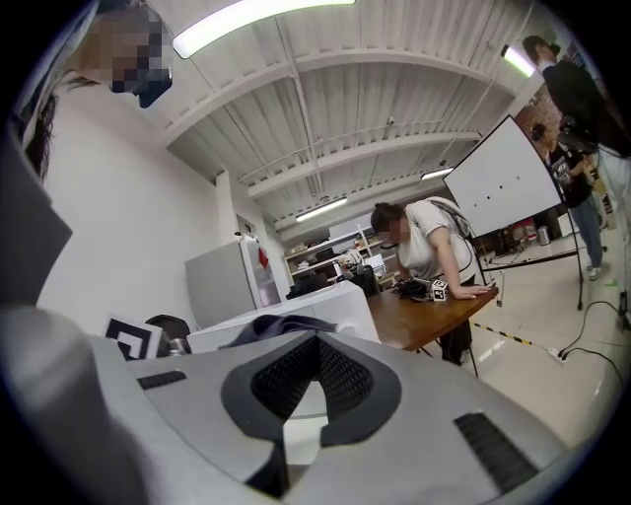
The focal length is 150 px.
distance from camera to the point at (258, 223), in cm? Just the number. 232.4
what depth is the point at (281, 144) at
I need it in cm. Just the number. 174.8
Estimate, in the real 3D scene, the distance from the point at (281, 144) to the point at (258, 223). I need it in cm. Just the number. 125.4
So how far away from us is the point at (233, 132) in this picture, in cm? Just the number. 131.2
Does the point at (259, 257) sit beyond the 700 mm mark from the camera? yes
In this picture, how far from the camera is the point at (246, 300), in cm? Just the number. 86.7
